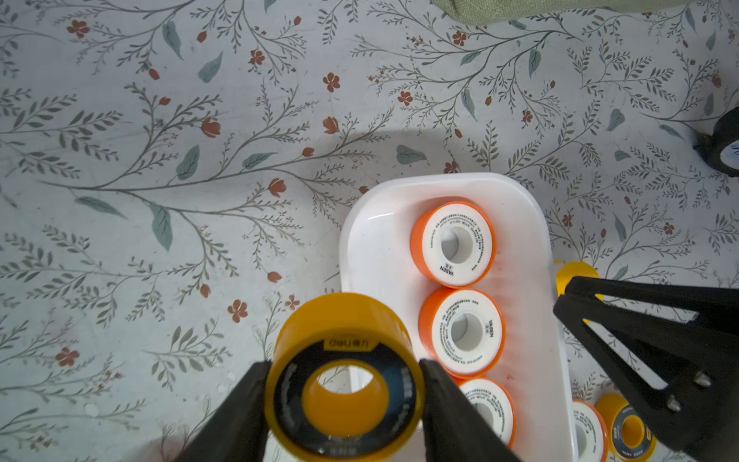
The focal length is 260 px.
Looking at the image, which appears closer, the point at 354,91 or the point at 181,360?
the point at 181,360

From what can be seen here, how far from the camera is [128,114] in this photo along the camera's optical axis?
214mm

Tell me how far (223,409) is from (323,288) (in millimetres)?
162

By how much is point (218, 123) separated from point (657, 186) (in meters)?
0.46

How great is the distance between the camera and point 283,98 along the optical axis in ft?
0.77

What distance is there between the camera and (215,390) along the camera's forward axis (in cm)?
21.2

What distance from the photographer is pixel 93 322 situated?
0.661ft

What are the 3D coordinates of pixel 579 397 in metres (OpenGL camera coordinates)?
(0.229, -0.159, -0.260)

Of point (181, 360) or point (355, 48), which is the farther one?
point (355, 48)

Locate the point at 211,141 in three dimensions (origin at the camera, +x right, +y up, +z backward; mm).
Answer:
(-121, 70, -222)

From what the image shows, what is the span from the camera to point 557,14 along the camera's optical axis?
283mm

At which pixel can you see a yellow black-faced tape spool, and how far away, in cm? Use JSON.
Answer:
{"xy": [343, 320], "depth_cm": 7.9}

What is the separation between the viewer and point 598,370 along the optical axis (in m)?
0.26

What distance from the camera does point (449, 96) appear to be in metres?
0.26

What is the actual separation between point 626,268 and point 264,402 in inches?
14.82

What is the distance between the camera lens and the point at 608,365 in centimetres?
15.8

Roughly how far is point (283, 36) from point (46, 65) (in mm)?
189
